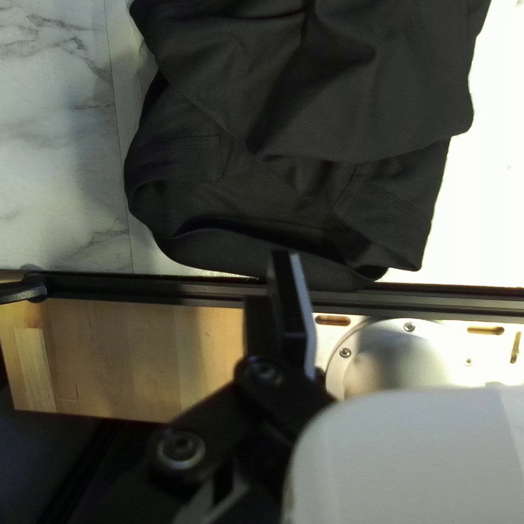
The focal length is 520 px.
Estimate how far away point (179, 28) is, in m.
0.332
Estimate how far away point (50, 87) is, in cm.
40.8
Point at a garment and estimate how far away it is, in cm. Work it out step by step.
Pixel: (304, 113)
Opposite edges: (131, 145), (448, 145)
Size in the image = 448 - 131 = 317 px
Real size ≈ 21.1 cm
Distance from the camera = focal length * real size / size in the image = 520 * 21.1 / 317 = 34.6 cm
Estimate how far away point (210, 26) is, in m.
0.328
